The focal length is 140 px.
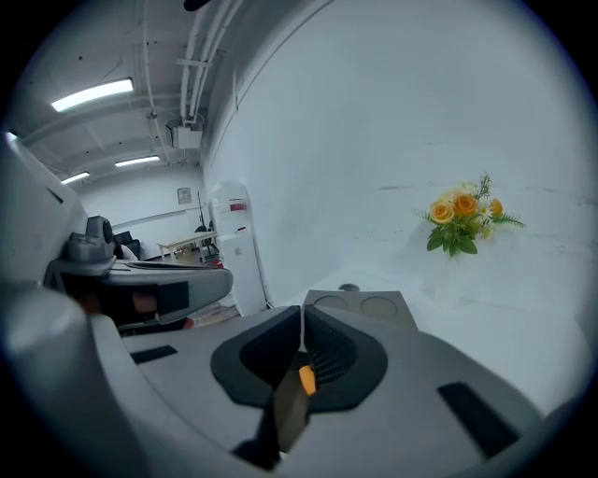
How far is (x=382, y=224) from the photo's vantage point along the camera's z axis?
1.312ft

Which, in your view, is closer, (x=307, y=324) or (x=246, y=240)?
(x=307, y=324)

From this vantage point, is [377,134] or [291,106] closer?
[377,134]

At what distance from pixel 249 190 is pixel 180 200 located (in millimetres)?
4167

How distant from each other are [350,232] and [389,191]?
0.191 meters

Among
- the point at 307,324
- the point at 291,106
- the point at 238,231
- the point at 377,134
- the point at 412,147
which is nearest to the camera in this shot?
the point at 307,324

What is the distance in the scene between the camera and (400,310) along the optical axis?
0.238m

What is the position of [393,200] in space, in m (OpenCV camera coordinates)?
(0.261, -0.109, 0.358)

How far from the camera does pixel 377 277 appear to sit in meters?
0.444

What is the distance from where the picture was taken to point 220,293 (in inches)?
4.33

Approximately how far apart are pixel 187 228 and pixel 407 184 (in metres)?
5.154

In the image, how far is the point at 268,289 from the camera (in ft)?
4.097

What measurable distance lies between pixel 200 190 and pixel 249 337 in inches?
205.63

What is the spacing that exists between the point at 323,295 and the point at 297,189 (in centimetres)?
49.9

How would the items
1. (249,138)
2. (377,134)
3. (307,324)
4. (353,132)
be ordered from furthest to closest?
(249,138)
(353,132)
(377,134)
(307,324)

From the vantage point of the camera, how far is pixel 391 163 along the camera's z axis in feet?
1.098

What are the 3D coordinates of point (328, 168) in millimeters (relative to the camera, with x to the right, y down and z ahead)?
(98, -263, 497)

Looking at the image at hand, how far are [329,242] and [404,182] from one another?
34.9cm

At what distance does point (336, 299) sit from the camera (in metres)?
0.315

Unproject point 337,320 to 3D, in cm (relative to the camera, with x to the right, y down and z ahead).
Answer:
(2.2, 5.2, 8.0)

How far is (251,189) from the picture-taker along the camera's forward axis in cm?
105.7

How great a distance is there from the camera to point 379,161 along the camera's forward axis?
1.169 feet

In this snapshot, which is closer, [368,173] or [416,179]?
[416,179]
